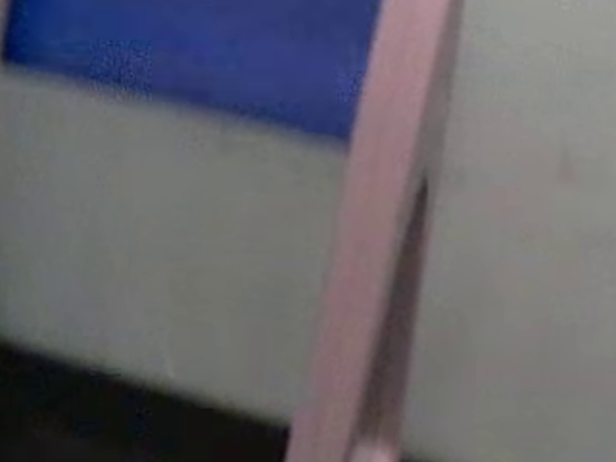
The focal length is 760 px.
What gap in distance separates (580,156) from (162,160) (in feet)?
0.728

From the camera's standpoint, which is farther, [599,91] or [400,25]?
[599,91]

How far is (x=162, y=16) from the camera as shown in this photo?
27.6 cm

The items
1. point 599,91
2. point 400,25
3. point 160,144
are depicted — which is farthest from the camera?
point 160,144

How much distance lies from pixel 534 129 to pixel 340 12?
0.469 ft

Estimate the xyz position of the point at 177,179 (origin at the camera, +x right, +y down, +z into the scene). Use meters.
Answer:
(-0.070, -0.027, 0.431)

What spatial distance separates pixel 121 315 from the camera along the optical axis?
0.472 metres

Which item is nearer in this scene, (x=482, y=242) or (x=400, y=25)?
(x=400, y=25)

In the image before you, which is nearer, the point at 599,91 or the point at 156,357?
the point at 599,91

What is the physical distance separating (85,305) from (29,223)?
5.8 cm

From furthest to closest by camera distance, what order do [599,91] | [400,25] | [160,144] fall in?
[160,144], [599,91], [400,25]

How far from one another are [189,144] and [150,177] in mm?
32

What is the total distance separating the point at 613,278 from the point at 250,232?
0.639 feet

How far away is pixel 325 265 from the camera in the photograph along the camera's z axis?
41.7 centimetres

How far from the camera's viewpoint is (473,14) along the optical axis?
1.156 ft

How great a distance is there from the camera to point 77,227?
463mm

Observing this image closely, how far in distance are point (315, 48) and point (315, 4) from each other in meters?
0.014

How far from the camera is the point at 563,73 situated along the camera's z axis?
0.346 meters

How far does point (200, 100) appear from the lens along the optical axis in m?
0.273

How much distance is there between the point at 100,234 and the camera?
0.459 m

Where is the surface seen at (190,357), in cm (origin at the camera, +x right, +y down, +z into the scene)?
(-7.0, 7.8, 46.5)

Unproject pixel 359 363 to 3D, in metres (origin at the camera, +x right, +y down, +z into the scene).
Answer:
(0.018, 0.045, 0.255)

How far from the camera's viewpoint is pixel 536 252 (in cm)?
37.4
